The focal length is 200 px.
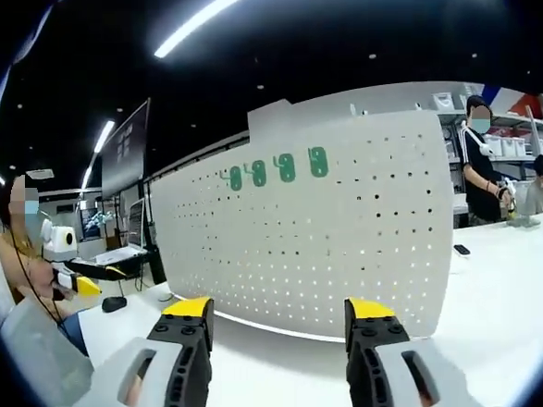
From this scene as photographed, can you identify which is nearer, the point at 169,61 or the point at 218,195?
the point at 218,195

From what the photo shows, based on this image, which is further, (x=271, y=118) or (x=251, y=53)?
(x=271, y=118)

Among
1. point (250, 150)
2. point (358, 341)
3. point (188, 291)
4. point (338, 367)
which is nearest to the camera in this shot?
point (358, 341)

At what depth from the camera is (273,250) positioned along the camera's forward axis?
1.076 ft

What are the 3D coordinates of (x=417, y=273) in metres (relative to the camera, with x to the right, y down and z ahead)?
(0.212, 0.100, 0.212)

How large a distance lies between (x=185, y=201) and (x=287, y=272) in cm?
29.2

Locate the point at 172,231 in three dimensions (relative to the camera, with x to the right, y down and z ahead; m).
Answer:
(-0.272, 0.076, 0.486)

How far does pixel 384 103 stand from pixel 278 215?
285.2 centimetres

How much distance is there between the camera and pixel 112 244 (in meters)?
3.837

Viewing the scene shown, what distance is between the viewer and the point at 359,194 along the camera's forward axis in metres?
0.253

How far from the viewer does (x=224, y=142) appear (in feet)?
13.014

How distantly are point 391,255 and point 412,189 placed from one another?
0.098m

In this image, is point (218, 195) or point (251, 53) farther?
point (251, 53)

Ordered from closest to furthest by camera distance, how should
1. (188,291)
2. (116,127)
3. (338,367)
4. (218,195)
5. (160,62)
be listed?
(338,367) → (218,195) → (188,291) → (160,62) → (116,127)

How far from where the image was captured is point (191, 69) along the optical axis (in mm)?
1922

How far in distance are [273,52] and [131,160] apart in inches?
82.13

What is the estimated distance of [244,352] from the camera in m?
0.280

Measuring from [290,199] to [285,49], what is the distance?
235.6cm

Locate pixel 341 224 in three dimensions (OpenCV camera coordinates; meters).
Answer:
(0.101, 0.030, 0.268)

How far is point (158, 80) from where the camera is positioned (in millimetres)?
1933

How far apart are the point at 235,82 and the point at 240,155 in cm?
260.8

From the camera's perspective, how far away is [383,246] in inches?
9.41

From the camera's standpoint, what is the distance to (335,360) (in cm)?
23.0
